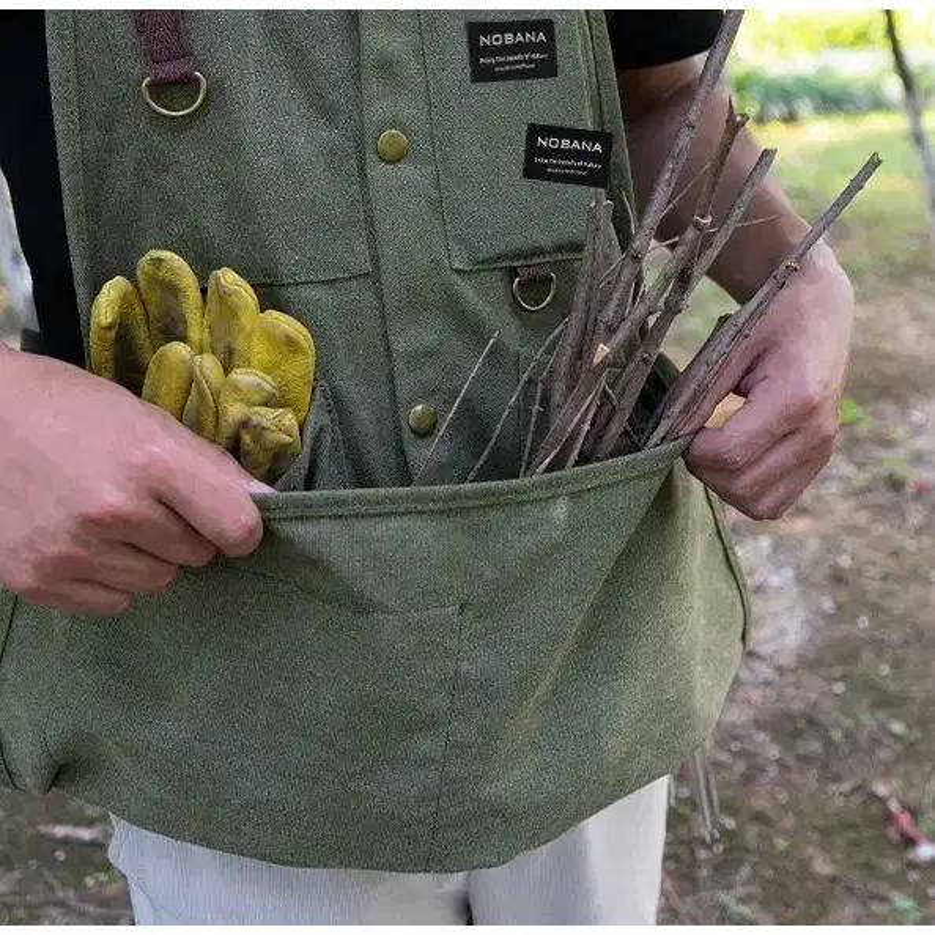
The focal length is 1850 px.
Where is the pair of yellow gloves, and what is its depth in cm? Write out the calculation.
Position in the image: (208, 359)
Edge pixels: (106, 284), (301, 428)
Apparent size = sqrt((301 - 106)**2 + (428 - 284)**2) = 242 px
Actual size ~ 13.8 cm
Depth = focal length * actual size / apparent size = 1850 * 13.8 / 242 = 105.5 cm
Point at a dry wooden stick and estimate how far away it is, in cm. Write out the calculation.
Position in the image: (644, 236)
Edge pixels: (537, 469), (739, 10)
Apparent size = sqrt((739 - 537)**2 + (469 - 10)**2) = 501 px
Actual size ~ 30.1 cm
Depth = focal length * actual size / apparent size = 1850 * 30.1 / 501 = 111.1 cm
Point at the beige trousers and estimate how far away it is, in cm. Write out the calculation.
Position in the image: (351, 898)
Edge pixels: (129, 888), (658, 869)
Apparent size = sqrt((658 - 129)**2 + (888 - 869)**2) = 529 px
Actual size ~ 35.7 cm
Depth = focal length * actual size / apparent size = 1850 * 35.7 / 529 = 124.8 cm
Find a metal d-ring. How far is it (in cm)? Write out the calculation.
Position in the image: (184, 109)
Edge pixels: (144, 99), (206, 93)
Apparent size = sqrt((206 - 144)**2 + (99 - 93)**2) = 62 px
Actual size ~ 3.7 cm
Depth = focal length * actual size / apparent size = 1850 * 3.7 / 62 = 110.4 cm
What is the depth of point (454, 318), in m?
1.148
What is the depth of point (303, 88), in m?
1.098
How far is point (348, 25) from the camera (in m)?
1.107
